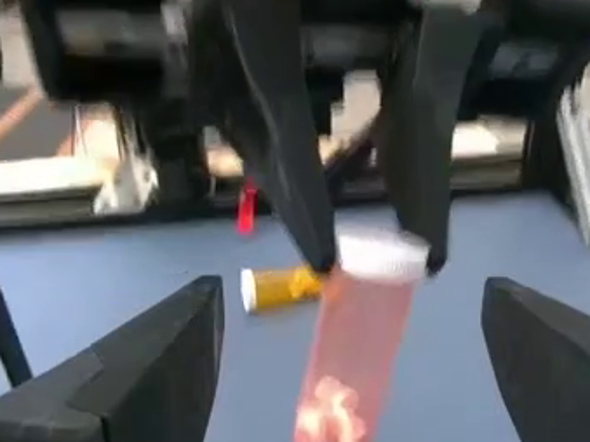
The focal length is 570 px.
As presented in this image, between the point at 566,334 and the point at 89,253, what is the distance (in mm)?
495

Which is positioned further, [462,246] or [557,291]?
[462,246]

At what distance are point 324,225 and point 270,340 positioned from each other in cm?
27.7

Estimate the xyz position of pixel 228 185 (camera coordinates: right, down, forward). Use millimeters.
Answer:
(-68, -37, 580)

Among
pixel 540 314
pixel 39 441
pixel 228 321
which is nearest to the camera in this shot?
pixel 39 441

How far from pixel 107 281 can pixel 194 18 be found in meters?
0.360

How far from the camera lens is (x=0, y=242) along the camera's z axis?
0.544 m

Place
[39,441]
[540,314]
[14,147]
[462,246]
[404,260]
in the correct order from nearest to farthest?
[39,441] < [540,314] < [404,260] < [462,246] < [14,147]

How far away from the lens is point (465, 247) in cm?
48.7

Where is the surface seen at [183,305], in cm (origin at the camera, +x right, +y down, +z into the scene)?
(-1.8, 1.3, 9.0)

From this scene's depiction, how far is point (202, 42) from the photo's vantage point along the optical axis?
16.4 cm

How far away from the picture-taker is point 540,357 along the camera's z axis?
0.084 m

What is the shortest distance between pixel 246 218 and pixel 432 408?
26.4cm

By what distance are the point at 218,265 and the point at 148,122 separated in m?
0.145

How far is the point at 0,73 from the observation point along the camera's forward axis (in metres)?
3.902

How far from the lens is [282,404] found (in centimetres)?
35.2

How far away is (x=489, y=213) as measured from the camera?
0.533 meters

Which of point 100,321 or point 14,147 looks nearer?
point 100,321

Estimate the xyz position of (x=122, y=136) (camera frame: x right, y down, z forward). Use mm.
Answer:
(-167, -82, 547)

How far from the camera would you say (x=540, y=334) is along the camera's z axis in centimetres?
8.4

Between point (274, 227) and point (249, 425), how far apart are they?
226 mm

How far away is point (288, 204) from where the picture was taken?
14.3cm

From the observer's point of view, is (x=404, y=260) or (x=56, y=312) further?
(x=56, y=312)
